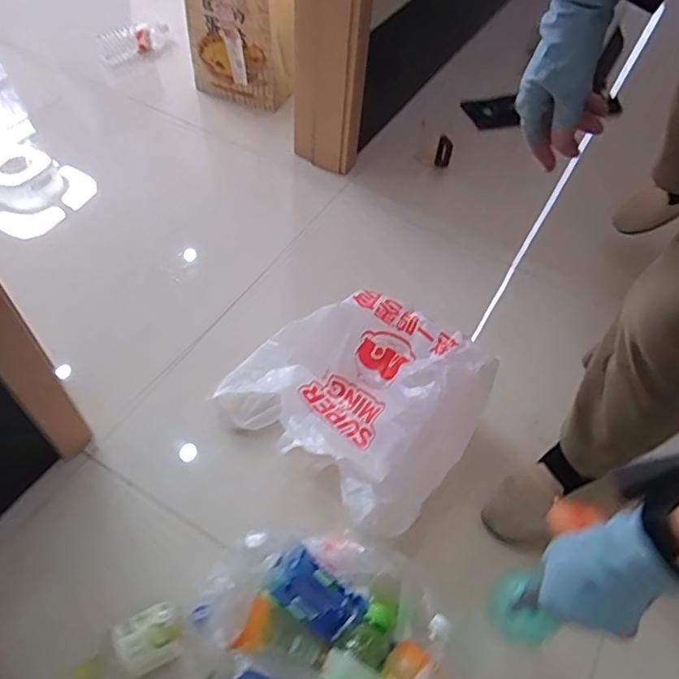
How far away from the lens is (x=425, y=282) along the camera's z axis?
1.588 metres

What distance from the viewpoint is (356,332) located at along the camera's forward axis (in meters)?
0.918

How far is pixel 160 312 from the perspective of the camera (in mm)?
1211

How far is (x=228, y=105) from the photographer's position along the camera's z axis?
1522mm

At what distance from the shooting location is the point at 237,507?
0.935 meters

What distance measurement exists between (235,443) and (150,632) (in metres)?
0.354

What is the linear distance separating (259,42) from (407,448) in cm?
109.8

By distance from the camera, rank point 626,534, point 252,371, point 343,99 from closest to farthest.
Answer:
1. point 626,534
2. point 252,371
3. point 343,99

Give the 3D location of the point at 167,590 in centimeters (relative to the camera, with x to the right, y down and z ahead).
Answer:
(-26.2, 38.2, 84.8)

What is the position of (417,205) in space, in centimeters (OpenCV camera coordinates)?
(21.5, -37.2, 153.9)

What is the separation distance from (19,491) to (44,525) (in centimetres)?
7.0

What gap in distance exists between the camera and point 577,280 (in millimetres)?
1223

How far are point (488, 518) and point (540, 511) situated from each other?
0.080m

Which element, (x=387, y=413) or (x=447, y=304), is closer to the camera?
(x=387, y=413)

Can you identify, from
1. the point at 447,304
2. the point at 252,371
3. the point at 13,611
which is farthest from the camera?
the point at 447,304

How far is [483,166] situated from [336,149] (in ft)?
1.634

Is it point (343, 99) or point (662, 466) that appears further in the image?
point (343, 99)

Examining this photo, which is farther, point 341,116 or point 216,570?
point 341,116

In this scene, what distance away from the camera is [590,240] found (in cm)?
122.4

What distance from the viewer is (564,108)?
0.520 meters

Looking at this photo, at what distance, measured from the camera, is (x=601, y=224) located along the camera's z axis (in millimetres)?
1219

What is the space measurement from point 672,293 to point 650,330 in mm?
46

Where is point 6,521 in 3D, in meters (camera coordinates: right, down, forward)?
(-0.499, 0.274, 0.834)
